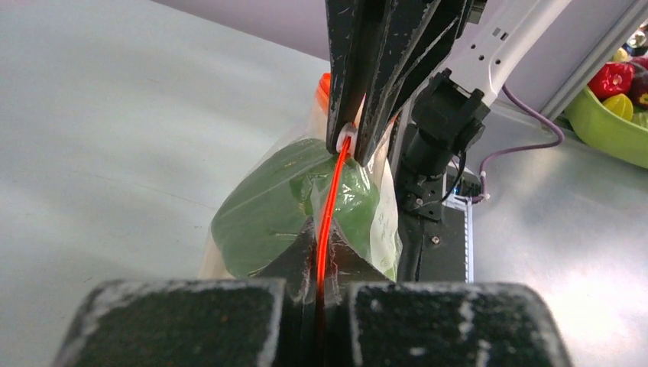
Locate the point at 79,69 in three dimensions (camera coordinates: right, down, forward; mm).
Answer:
(-383, -177, 505)

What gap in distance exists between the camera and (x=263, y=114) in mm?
526

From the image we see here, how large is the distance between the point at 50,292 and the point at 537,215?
611 millimetres

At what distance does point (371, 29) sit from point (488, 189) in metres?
0.452

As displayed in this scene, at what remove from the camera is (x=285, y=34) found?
0.745 meters

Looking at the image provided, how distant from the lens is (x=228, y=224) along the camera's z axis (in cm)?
17.5

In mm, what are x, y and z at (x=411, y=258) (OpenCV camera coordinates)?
(103, 91, 398)

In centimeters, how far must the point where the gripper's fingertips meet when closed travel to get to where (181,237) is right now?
26.5

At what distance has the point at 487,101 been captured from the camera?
0.383m

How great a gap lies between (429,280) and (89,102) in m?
0.517

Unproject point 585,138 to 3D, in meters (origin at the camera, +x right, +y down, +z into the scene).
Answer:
(0.514, -0.089, 0.645)

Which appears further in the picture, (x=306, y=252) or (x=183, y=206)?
(x=183, y=206)

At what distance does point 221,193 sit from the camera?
40.9 cm

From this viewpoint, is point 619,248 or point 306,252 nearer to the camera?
point 306,252

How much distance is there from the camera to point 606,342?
378mm

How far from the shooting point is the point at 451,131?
39.6 centimetres

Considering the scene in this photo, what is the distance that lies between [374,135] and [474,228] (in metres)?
0.360

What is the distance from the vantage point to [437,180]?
0.483m

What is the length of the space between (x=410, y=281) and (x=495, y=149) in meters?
0.344

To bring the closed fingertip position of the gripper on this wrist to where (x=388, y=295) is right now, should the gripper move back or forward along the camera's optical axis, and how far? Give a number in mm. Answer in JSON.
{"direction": "back", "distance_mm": 116}

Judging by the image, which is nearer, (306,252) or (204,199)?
(306,252)

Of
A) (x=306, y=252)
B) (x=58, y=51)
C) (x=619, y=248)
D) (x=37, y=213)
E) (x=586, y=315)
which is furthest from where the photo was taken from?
(x=58, y=51)

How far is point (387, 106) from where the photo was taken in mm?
148

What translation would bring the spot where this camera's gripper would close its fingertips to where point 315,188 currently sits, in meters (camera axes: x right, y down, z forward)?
(-0.004, -0.017, 0.010)

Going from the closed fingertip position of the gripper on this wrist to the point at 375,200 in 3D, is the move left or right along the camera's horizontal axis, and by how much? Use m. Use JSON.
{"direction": "right", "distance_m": 0.027}

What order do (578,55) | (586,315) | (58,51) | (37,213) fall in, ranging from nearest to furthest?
(37,213) → (586,315) → (58,51) → (578,55)

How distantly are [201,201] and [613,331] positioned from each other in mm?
517
